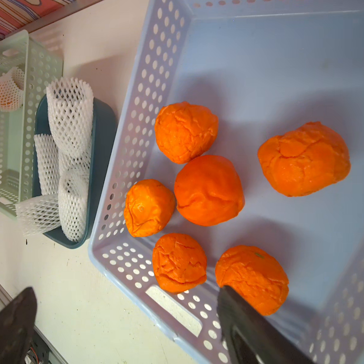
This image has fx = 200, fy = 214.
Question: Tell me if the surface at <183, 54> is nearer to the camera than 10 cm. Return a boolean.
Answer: false

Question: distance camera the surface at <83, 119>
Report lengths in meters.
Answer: 0.252 m

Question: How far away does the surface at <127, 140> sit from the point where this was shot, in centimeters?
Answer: 25.1 cm

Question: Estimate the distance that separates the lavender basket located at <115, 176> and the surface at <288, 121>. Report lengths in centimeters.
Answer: 20.1 cm

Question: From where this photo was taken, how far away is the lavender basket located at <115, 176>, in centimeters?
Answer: 25.5 cm

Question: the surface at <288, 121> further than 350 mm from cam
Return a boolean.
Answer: false

